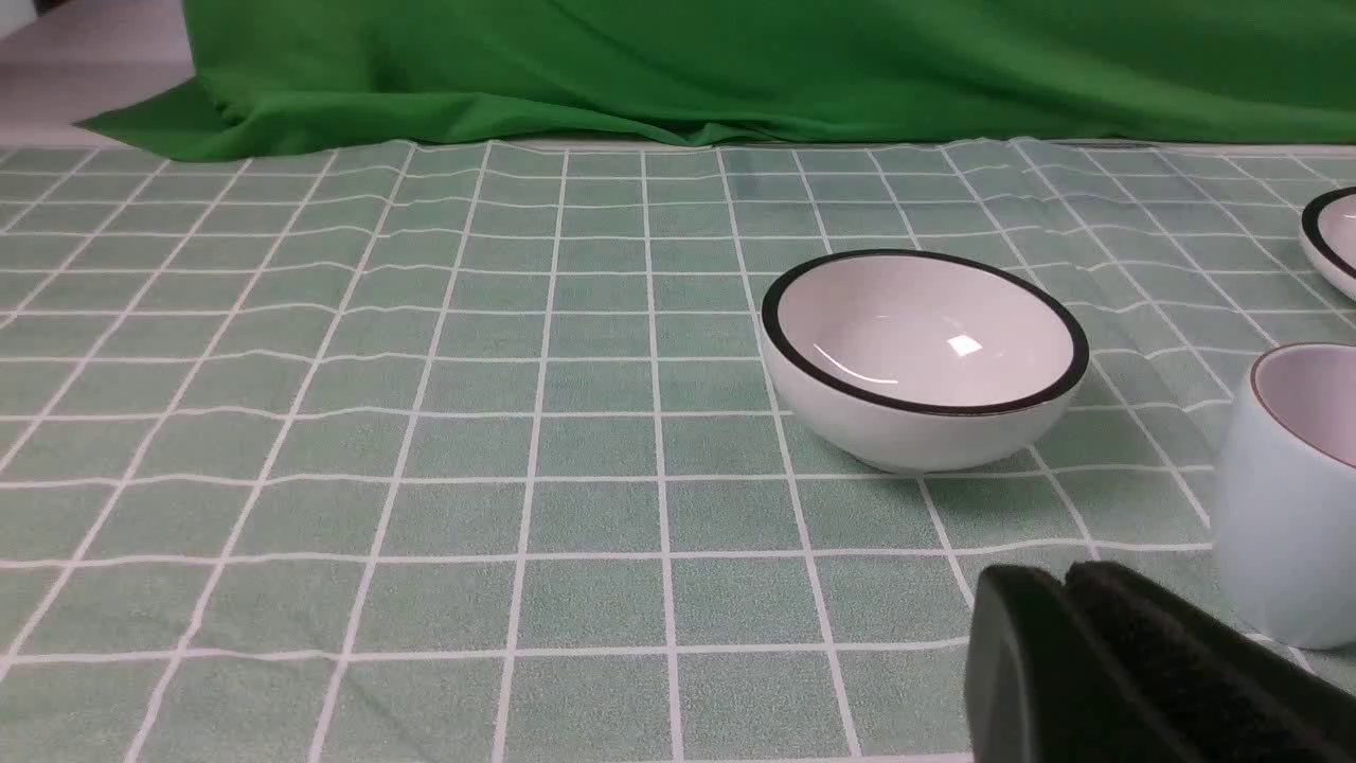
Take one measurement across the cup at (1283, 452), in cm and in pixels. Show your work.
Actual size ≈ 9.0 cm
Edge pixels: (1283, 345), (1283, 644)
Apparent size = 644 − 345 = 299 px
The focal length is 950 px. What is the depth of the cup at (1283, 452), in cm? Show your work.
Distance from the camera = focal length × actual size ÷ apparent size = 950 × 9.0 ÷ 299 = 28.6 cm
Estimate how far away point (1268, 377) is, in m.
0.288
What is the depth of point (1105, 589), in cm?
10.6
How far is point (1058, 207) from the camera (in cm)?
54.4
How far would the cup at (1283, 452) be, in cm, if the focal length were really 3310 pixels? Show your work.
Distance from the camera = focal length × actual size ÷ apparent size = 3310 × 9.0 ÷ 299 = 99.6 cm
